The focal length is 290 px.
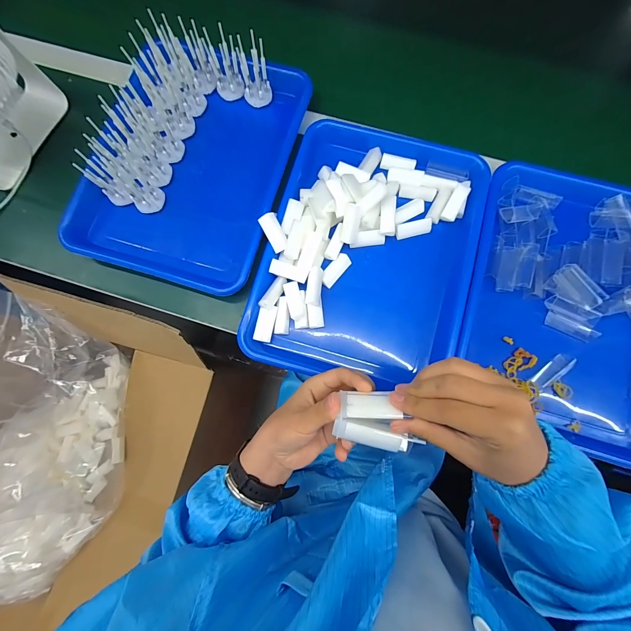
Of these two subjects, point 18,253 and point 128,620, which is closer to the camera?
point 128,620

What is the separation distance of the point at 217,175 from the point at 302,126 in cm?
13.9

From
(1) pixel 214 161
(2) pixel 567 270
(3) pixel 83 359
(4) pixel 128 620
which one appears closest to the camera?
(4) pixel 128 620

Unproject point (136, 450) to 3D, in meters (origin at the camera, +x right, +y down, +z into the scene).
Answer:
(-0.339, 0.256, 0.558)

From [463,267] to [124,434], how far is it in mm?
639

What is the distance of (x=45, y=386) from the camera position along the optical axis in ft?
1.52

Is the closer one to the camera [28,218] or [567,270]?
[567,270]

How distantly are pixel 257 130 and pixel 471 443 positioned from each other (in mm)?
471

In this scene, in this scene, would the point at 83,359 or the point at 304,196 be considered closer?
the point at 304,196

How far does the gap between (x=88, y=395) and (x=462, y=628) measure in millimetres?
679

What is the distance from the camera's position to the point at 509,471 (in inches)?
8.28

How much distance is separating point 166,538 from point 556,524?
34.5 centimetres

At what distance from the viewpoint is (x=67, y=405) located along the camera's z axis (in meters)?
0.57

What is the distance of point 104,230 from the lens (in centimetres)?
39.1

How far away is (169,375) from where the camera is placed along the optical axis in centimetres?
57.3

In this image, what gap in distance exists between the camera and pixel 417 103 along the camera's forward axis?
0.88m

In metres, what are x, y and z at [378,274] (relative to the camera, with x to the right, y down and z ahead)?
(0.081, -0.053, 0.380)

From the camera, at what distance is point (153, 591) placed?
8.98 inches

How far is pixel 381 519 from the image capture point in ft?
0.90

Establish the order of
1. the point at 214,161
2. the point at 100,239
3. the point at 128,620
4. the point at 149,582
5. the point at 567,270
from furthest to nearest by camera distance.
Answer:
1. the point at 214,161
2. the point at 100,239
3. the point at 567,270
4. the point at 149,582
5. the point at 128,620

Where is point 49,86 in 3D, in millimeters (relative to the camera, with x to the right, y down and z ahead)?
(-366, -315, 405)

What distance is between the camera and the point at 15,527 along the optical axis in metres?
0.42

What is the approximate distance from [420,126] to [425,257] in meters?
0.79
